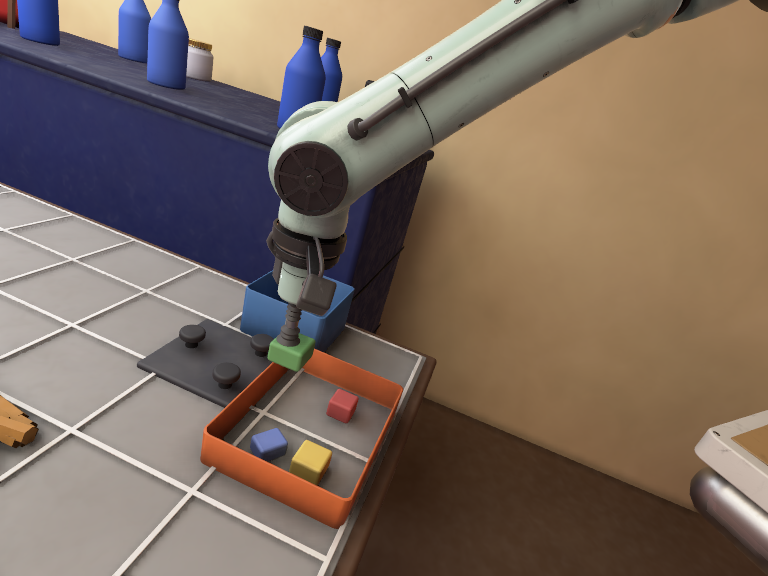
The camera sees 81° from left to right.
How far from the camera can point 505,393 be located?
1.776 m

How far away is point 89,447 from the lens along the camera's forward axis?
0.484 metres

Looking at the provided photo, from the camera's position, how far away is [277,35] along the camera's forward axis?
1555 mm

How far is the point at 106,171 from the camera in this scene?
1.140m

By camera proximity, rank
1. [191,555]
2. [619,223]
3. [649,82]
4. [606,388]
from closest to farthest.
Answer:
1. [191,555]
2. [649,82]
3. [619,223]
4. [606,388]

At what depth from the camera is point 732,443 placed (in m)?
0.365

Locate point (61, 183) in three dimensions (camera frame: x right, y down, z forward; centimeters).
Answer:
(-86.4, -28.0, 119.9)

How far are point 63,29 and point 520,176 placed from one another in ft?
6.199

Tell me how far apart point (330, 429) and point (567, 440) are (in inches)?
57.93

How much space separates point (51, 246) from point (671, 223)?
5.307ft

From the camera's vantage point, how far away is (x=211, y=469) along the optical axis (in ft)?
1.623

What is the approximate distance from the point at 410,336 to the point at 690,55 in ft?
4.133

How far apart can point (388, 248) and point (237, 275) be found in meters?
0.435

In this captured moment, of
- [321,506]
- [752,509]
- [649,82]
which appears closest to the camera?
[752,509]

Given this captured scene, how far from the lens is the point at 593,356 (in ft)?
5.308

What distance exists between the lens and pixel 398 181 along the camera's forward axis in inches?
44.28

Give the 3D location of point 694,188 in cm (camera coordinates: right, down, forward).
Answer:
(93.4, -29.9, 134.7)

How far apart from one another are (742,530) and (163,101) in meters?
1.190

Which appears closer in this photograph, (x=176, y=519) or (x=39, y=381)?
(x=176, y=519)

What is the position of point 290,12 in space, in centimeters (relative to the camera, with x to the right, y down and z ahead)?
(-31.7, -93.3, 151.6)

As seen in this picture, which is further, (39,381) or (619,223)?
(619,223)

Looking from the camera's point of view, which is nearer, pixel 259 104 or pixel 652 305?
pixel 259 104

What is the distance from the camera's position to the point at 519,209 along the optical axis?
1.517 m
